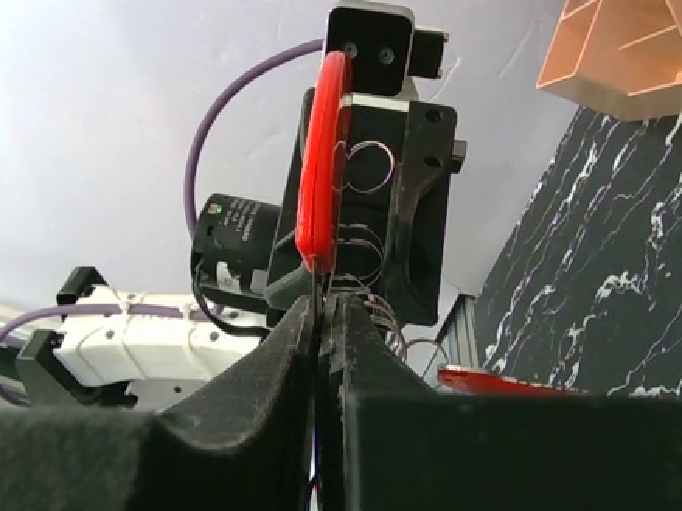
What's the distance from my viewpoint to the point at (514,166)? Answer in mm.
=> About 726 mm
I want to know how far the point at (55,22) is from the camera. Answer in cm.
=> About 69.2 cm
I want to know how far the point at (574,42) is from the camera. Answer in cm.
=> About 51.0 cm
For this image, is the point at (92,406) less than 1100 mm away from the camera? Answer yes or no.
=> Yes
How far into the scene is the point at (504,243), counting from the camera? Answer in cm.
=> About 77.8 cm
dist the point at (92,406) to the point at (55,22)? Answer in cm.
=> About 45.4 cm
